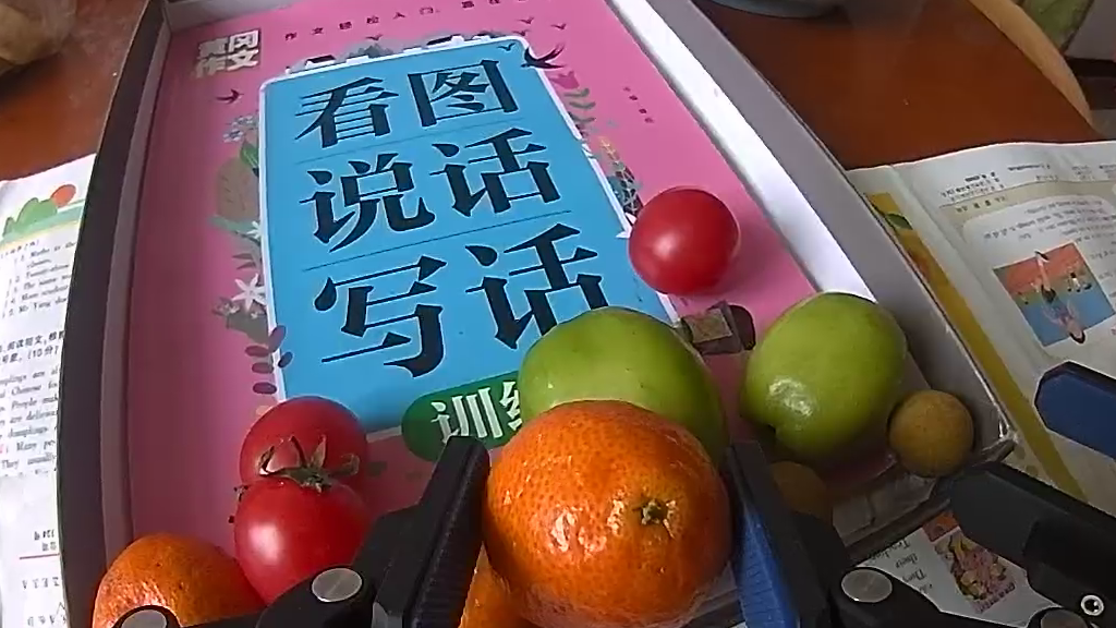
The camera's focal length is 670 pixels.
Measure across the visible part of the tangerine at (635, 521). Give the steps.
Physical span ≈ 3.9 cm
Edge pixels: (484, 521), (729, 521)
Apparent span = 729 - 484 = 245 px
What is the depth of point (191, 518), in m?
0.14
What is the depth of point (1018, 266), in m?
0.25
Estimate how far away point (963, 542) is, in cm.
17.2
